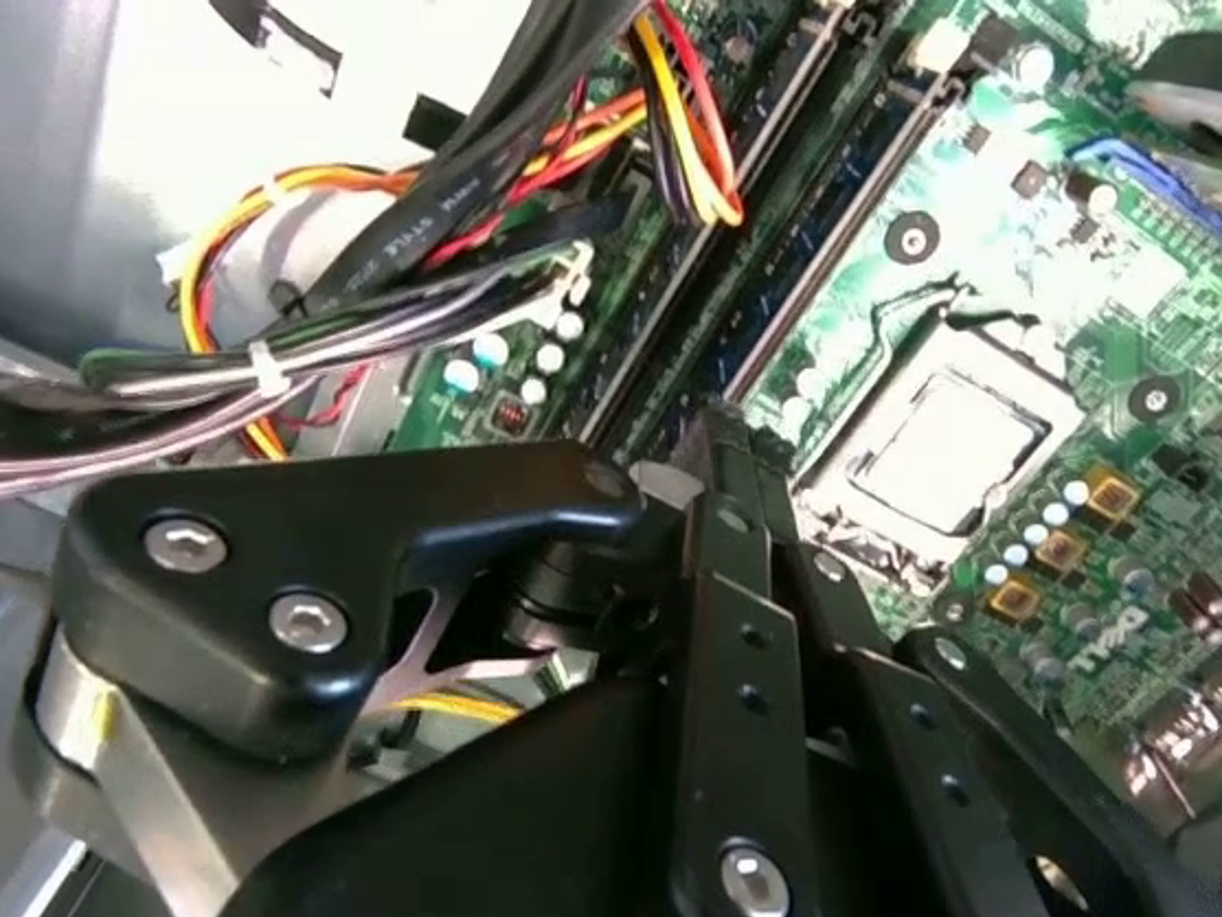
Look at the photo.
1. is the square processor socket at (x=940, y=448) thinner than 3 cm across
No.
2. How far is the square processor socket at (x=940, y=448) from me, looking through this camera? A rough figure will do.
Around 21 cm.
